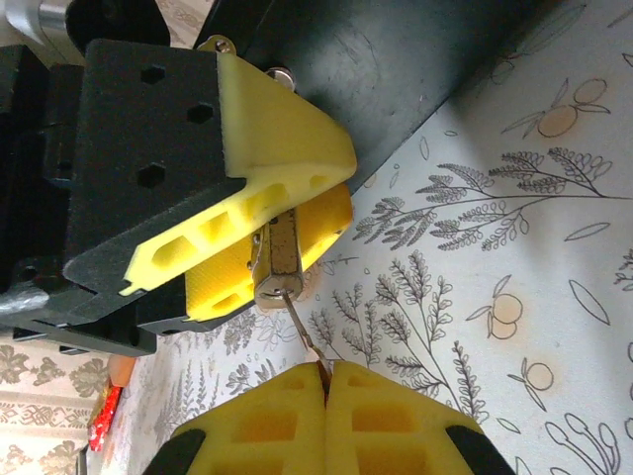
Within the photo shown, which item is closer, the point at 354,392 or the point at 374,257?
the point at 354,392

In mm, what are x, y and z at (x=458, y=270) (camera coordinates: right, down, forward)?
(48, 11, 133)

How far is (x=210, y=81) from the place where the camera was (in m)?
0.09

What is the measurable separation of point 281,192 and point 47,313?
0.06 m

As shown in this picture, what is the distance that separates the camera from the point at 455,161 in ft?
0.49

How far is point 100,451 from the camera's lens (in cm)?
53.0

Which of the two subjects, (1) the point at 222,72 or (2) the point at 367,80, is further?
(2) the point at 367,80

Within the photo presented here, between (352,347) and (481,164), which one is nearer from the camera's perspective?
(481,164)

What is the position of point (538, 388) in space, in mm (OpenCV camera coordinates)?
(57, 39, 100)

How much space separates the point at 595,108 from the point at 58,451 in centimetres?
86.7

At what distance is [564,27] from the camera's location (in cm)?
12.8

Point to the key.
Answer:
[301,332]

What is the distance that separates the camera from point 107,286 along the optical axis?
8.3cm

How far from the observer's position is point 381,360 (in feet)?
0.49

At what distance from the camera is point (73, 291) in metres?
0.08

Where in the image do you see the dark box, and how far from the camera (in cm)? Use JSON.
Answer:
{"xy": [396, 59], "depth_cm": 12.7}

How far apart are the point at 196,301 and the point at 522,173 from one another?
0.11 meters

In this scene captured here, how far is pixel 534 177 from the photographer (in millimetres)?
120

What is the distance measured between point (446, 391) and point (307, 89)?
4.34 inches

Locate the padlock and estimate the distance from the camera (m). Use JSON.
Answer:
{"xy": [278, 259], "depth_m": 0.096}
